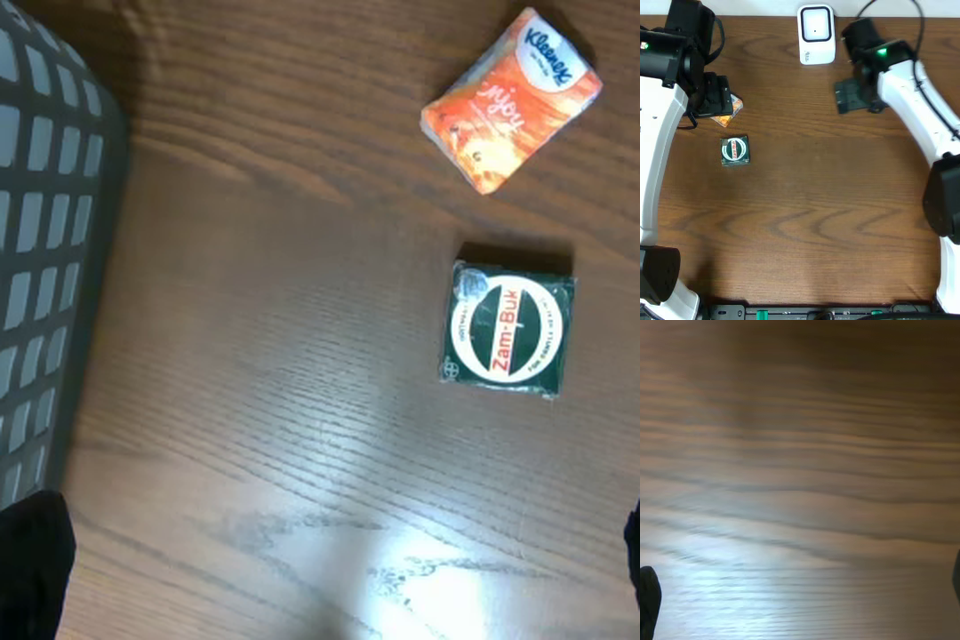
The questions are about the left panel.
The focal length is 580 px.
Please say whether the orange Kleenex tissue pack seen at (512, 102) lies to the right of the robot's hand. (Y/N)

Y

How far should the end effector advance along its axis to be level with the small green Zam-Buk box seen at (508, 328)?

19 centimetres

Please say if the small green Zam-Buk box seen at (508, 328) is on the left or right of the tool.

right

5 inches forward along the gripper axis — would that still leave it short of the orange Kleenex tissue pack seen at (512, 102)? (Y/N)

Y

